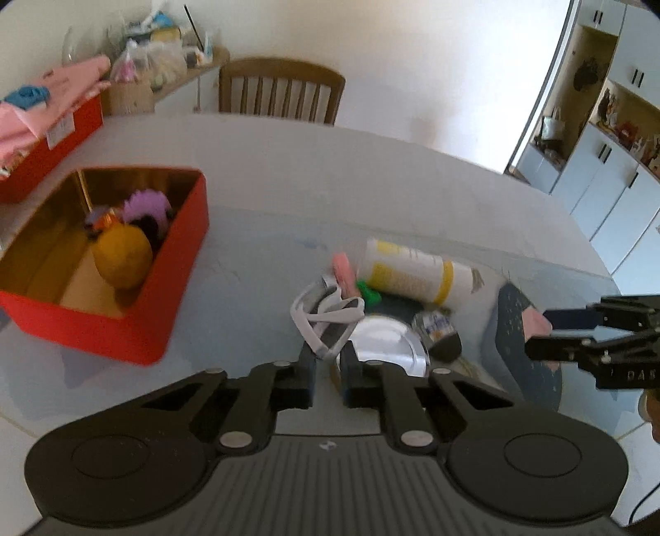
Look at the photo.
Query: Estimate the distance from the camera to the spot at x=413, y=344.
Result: 23 cm.
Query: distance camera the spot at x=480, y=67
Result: 91 cm.
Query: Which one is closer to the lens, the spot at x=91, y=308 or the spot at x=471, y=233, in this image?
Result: The spot at x=91, y=308.
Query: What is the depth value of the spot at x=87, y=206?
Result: 29 cm.
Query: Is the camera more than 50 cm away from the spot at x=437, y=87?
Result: Yes.
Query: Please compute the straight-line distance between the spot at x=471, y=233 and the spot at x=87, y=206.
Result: 51 cm.
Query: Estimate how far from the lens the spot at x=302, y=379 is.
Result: 10 cm.
